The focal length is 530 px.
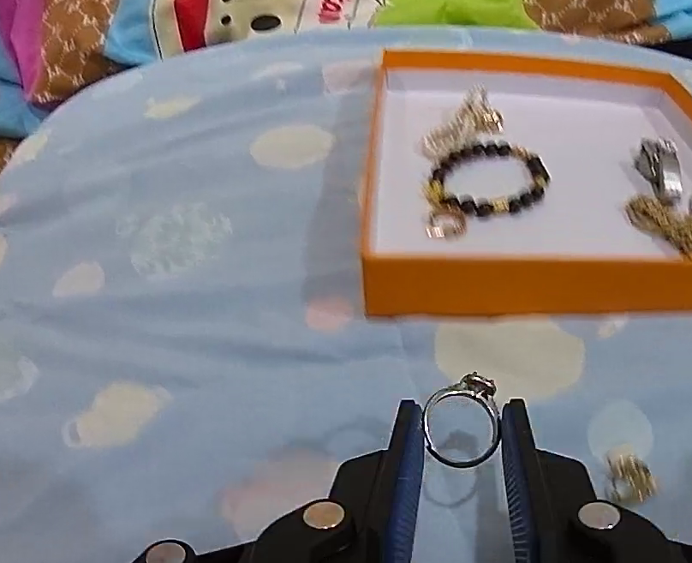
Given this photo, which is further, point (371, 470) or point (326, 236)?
point (326, 236)

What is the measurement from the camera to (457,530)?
0.142m

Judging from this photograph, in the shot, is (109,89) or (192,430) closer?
(192,430)

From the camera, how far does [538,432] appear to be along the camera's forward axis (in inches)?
6.33

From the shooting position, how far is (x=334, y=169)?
278 millimetres

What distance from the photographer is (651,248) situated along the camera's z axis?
0.220 meters

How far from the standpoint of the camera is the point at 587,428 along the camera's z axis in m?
0.159

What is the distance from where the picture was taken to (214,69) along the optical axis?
14.84 inches

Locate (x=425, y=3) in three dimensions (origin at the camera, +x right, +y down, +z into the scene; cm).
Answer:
(6.1, -24.7, 42.1)

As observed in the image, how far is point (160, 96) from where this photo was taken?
35.8 centimetres

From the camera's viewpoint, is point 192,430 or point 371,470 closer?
point 371,470

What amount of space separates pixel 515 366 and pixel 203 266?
140mm

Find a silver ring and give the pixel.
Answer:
(458, 429)

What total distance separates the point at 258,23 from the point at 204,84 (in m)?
0.110

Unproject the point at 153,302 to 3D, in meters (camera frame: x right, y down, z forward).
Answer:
(-0.084, 0.009, 0.219)

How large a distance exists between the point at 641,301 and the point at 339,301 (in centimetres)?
12.1

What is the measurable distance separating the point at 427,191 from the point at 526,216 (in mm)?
49

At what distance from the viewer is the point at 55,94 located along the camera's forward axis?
1.457ft
